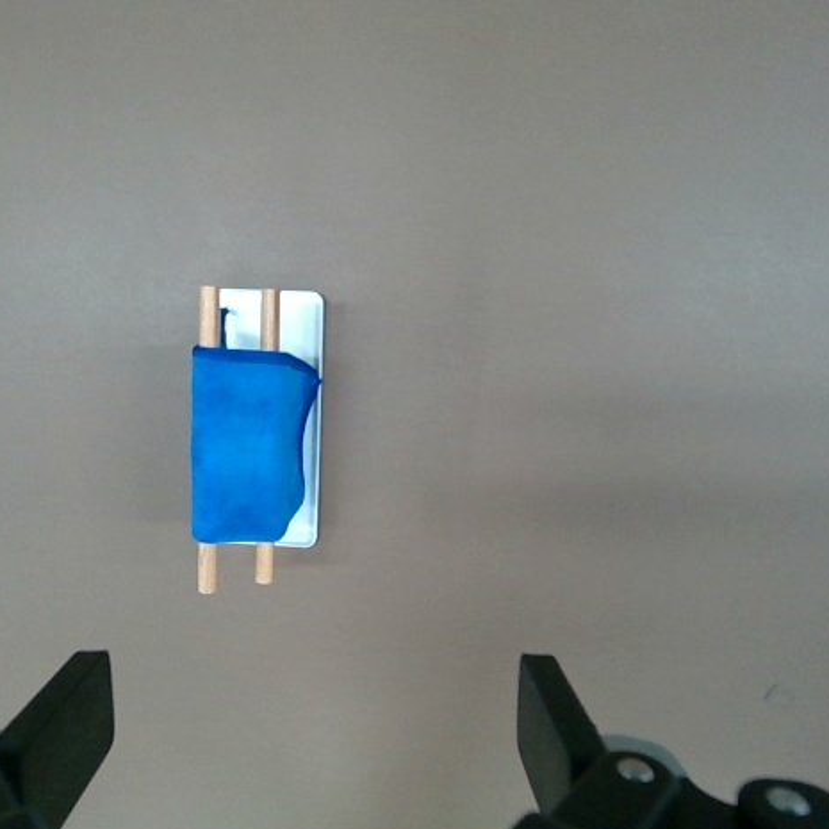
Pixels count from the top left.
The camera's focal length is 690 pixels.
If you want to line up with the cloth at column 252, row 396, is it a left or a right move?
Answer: Left.
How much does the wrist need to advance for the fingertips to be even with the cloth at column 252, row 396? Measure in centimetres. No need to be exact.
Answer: About 37 cm.
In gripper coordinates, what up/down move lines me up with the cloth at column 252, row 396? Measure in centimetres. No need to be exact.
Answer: 6 cm up.
